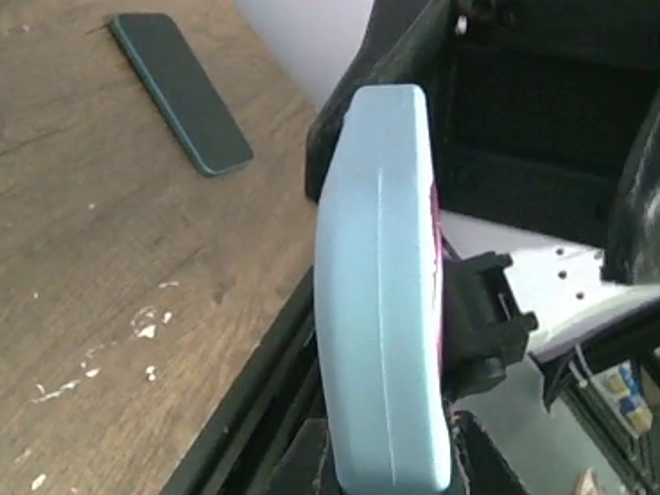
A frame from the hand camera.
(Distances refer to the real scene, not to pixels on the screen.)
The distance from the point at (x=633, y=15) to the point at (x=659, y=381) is 123.2cm.
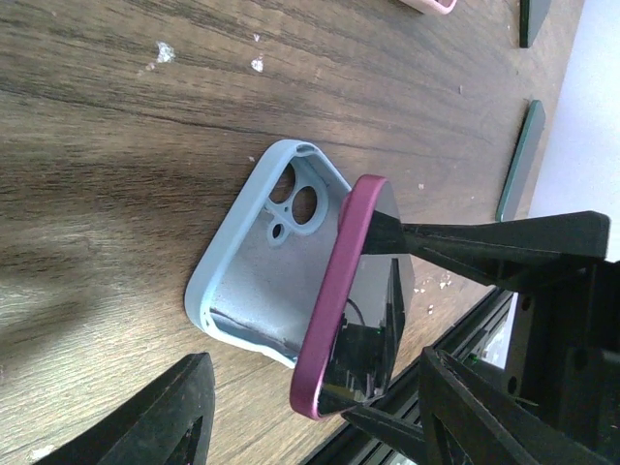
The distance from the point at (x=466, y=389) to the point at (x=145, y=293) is 8.9cm.
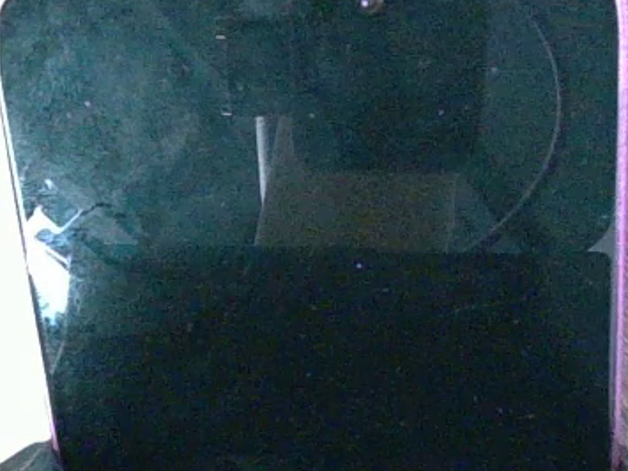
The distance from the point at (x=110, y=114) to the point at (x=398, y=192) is 3.6cm.
